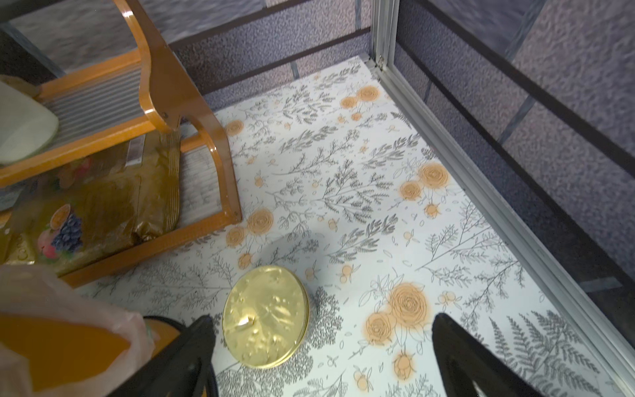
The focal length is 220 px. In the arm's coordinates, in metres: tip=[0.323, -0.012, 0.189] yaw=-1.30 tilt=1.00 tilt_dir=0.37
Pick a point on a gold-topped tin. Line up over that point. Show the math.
Gold-topped tin: at (264, 316)
Spot straight below the gripper: (346, 334)
Gap right in the image: about -0.072 m
Gap up in the image: about 0.012 m
Image right, in the arm's axes = (cos(yaw), sin(yaw)) = (cos(-1.30), sin(-1.30)) = (0.267, -0.964)
Image up, in the arm's axes = (-sin(yaw), cos(yaw)) = (0.964, 0.267)
Move = gap right * image right + gap up * image up = -0.072 * (0.267, -0.964) + 0.012 * (0.964, 0.267) = (-0.008, 0.073) m
Target = tip + move = (0.323, -0.012) + (-0.008, 0.073) = (0.315, 0.061) m
Length of the move = sqrt((-0.008)^2 + 0.073^2) = 0.073 m
Lined up to begin with (within 0.02 m)? 0.073 >= 0.02, so no
